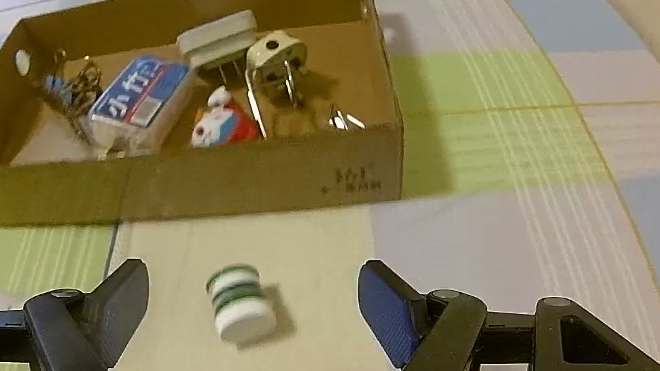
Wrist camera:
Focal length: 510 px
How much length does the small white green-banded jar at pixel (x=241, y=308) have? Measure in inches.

The physical length of the small white green-banded jar at pixel (x=241, y=308) comes to roughly 1.7 inches.

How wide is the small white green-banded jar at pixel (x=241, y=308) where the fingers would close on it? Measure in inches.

The small white green-banded jar at pixel (x=241, y=308) is approximately 1.1 inches in width.

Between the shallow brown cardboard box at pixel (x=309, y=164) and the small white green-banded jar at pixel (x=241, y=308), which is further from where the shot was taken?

Depth comparison of the small white green-banded jar at pixel (x=241, y=308) and the shallow brown cardboard box at pixel (x=309, y=164): the farther is the shallow brown cardboard box.

